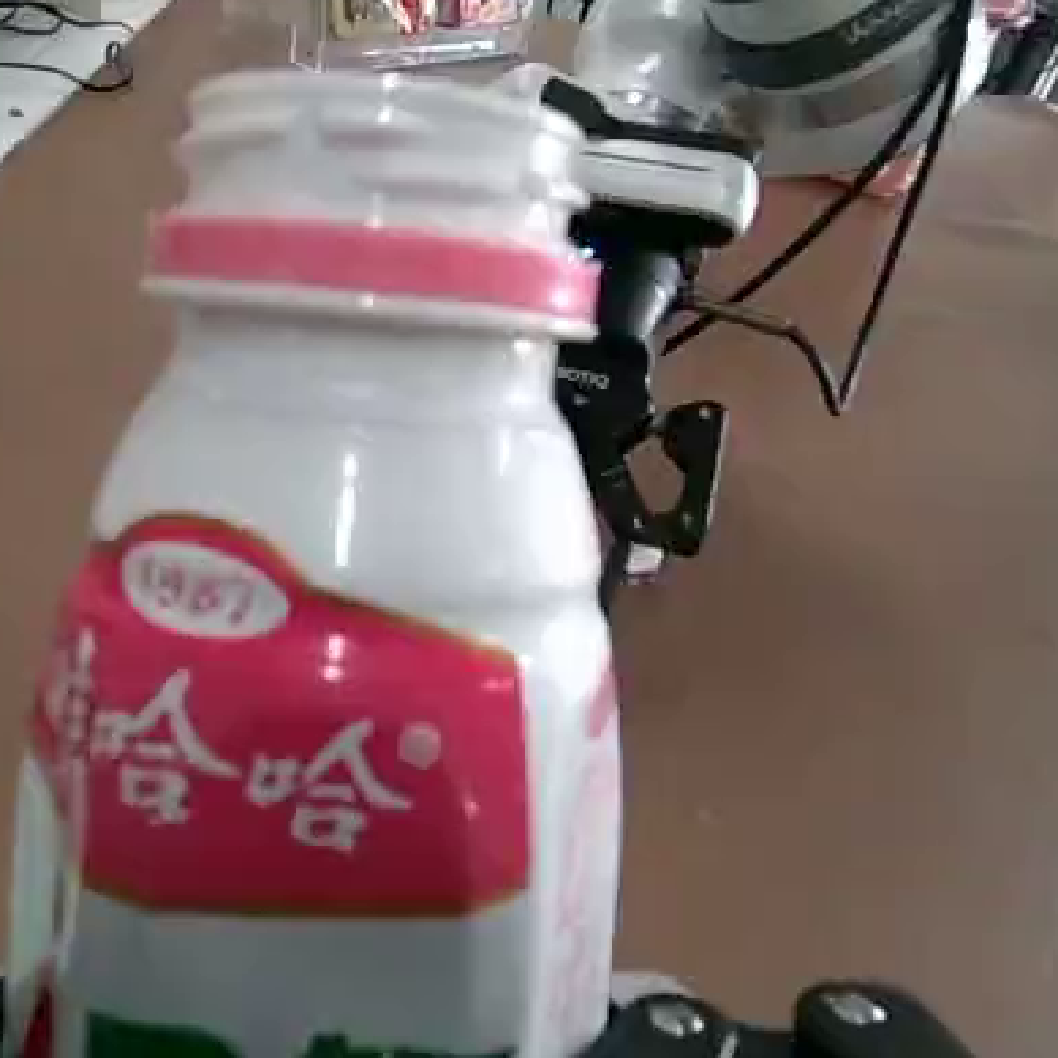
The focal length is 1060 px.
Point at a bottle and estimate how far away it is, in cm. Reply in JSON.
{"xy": [322, 787], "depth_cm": 7.7}
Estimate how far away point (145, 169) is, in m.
0.80
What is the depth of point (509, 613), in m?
0.08
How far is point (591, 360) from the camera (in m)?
0.41
